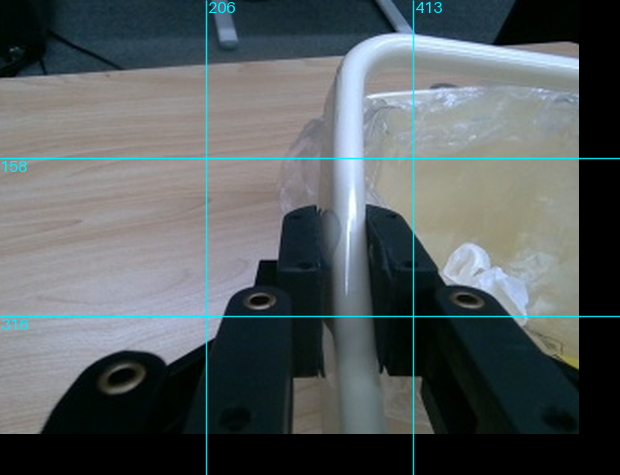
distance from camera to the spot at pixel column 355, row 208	11.0 centimeters.
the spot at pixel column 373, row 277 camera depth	9.1 centimeters.
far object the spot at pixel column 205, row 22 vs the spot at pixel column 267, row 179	The spot at pixel column 205, row 22.
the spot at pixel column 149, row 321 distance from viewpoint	26.2 centimeters.
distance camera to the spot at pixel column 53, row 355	24.5 centimeters.
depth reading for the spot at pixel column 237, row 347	6.0 centimeters.
